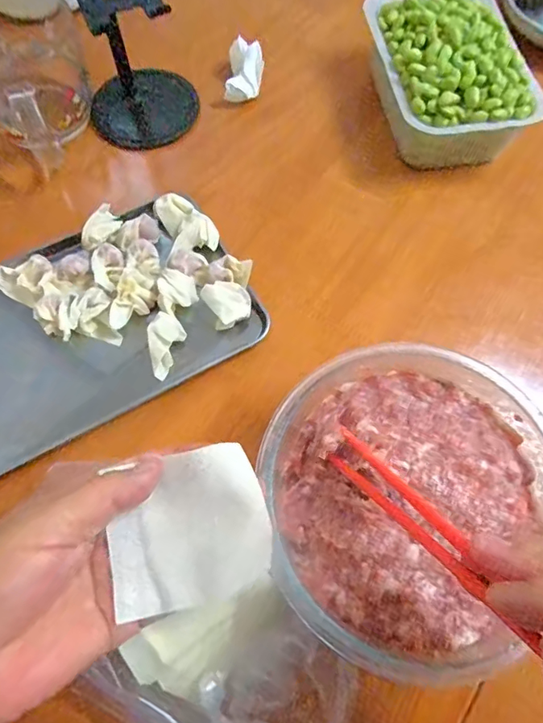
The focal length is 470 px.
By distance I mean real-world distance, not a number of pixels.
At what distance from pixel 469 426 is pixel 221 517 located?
0.15 meters

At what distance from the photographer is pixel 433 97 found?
37.1 centimetres

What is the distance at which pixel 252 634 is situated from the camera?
10.27 inches

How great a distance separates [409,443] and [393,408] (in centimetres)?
2.4

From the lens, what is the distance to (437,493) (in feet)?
0.83

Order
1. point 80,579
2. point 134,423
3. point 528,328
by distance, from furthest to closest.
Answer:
point 528,328, point 134,423, point 80,579

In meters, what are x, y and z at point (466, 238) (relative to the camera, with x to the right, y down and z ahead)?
(0.165, -0.104, 0.400)

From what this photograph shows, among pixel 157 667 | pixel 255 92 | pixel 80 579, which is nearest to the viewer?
pixel 80 579

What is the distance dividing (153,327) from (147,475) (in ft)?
0.45

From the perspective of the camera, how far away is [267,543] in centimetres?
22.3

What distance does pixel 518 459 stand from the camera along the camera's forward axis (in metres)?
0.27

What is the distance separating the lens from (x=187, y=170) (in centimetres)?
42.1

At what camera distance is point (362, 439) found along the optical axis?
26.5cm

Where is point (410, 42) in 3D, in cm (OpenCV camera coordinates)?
(11.7, -26.9, 39.9)

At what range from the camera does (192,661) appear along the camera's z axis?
0.826 feet

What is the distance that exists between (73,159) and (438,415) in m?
0.37

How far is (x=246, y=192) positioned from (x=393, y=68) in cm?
15.9

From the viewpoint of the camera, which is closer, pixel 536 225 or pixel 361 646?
pixel 361 646

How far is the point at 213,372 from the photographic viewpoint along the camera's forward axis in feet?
1.11

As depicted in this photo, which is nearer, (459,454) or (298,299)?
(459,454)

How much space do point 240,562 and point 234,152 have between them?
0.36m

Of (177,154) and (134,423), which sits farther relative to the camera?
(177,154)

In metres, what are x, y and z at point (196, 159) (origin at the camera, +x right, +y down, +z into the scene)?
(-0.067, -0.182, 0.428)
